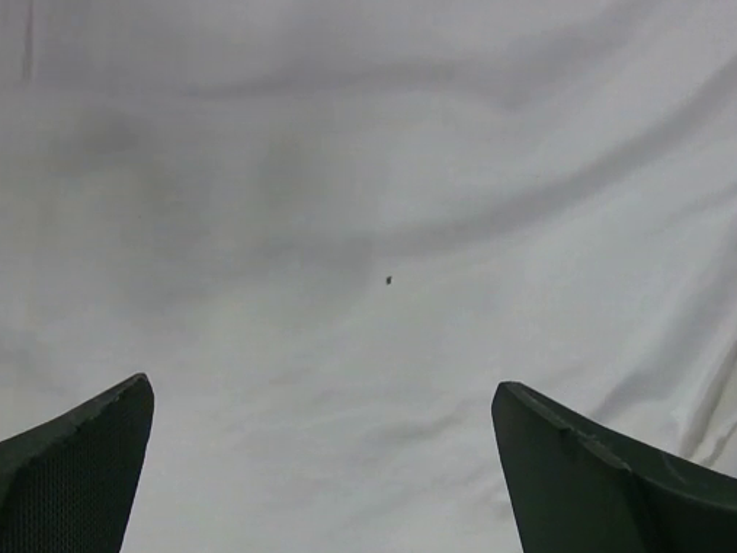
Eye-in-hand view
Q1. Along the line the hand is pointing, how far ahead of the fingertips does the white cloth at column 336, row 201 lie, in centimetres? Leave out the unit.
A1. 9.1

